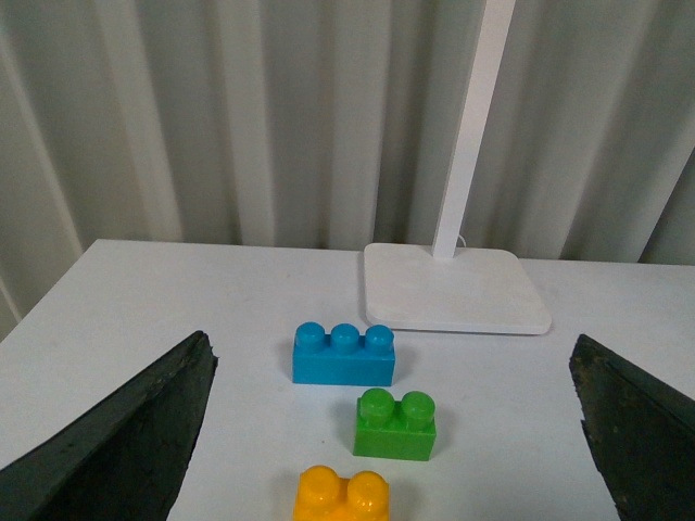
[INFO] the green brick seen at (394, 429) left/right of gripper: Right
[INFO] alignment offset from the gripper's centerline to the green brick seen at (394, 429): Right: 0.028 meters, down: 0.216 meters
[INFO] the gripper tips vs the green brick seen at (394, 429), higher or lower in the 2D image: Higher
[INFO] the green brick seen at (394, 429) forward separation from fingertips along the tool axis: 0.154 meters
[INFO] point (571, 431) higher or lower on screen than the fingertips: Lower
